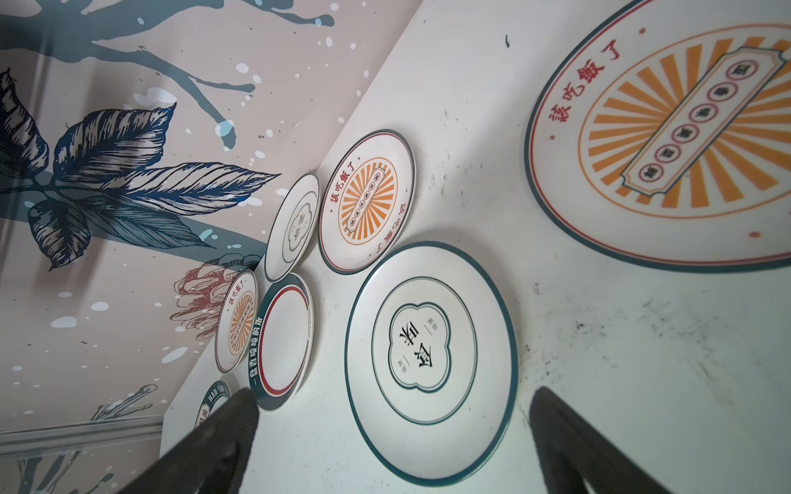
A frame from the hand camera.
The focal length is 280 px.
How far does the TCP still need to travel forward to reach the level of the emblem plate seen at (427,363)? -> 11.3 centimetres from the fingertips.
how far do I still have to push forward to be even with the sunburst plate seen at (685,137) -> Around 10.9 centimetres to go.
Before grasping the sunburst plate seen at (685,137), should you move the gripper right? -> yes
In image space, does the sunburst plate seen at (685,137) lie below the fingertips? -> No.
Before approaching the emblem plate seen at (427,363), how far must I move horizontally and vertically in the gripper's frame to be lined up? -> It's 3.2 centimetres right and 11.3 centimetres down.
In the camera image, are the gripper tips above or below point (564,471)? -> In the camera image, the gripper tips are above point (564,471).
